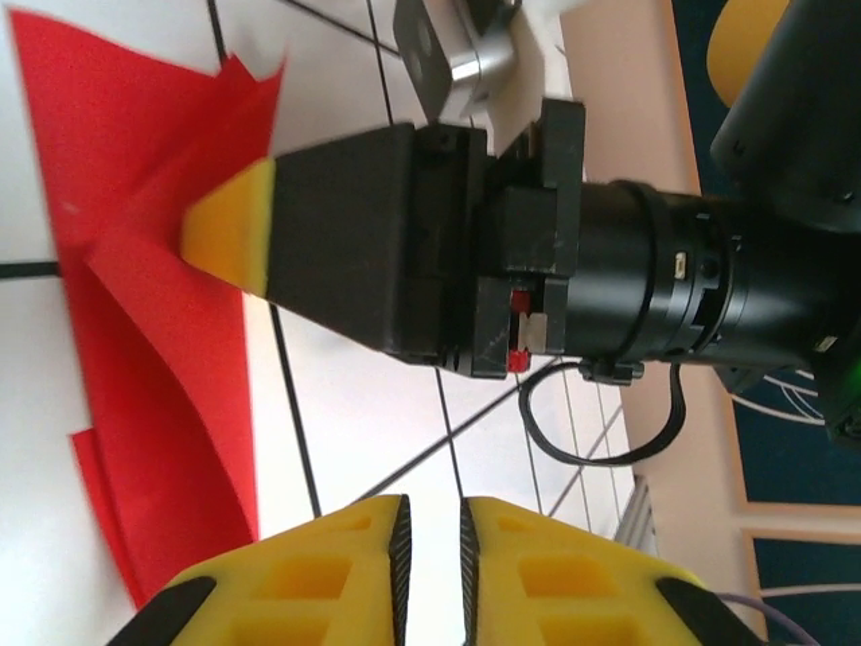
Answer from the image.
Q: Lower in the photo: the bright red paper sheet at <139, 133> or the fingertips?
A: the fingertips
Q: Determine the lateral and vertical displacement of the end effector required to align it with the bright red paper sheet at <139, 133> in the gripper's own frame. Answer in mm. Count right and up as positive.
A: -83, 55
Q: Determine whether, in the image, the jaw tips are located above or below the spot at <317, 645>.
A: above
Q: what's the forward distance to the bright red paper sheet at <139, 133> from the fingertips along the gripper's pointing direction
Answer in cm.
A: 8.8
